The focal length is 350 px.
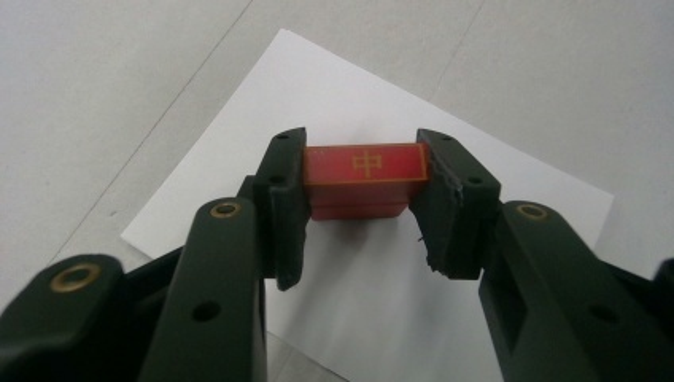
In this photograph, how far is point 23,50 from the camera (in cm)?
14.8

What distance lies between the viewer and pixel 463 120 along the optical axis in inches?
5.45

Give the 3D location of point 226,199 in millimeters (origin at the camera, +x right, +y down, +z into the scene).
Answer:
(-25, 2, 78)

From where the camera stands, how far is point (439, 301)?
12.0 centimetres

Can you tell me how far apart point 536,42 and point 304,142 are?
0.121m

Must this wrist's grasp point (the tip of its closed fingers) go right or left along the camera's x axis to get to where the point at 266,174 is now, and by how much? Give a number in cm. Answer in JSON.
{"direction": "left", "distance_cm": 2.1}

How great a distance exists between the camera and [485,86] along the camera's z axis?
0.143m

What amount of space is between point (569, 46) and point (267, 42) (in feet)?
0.429

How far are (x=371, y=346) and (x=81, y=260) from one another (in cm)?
8.9

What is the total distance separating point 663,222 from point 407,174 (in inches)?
4.61

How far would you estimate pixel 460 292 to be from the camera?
0.397 feet

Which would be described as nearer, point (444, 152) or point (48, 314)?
point (48, 314)

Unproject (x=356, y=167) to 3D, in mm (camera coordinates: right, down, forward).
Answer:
(5, -5, 80)

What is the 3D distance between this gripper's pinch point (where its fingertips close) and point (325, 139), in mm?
33

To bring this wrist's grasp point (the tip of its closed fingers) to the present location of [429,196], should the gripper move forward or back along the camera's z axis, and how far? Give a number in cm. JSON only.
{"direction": "back", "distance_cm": 1.9}

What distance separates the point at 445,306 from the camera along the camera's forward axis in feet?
0.393

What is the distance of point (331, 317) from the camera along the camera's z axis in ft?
0.389

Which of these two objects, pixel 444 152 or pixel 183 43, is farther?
pixel 183 43

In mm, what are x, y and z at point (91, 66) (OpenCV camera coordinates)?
(-105, -54, 146)

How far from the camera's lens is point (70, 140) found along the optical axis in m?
0.137

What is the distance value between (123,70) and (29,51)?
0.043 metres

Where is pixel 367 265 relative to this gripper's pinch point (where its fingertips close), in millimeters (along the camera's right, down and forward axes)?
(6, 31, 16)

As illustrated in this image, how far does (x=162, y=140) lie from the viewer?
0.137 m

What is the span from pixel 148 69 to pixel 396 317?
0.463 ft

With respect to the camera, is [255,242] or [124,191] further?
[124,191]

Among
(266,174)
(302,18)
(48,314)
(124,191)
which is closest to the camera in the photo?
(48,314)

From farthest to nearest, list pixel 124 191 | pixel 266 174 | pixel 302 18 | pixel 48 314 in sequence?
1. pixel 302 18
2. pixel 124 191
3. pixel 266 174
4. pixel 48 314
